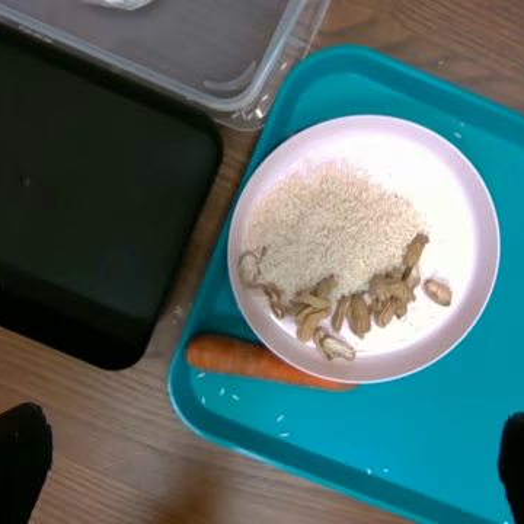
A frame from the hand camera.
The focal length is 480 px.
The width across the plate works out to 0.188 meters.
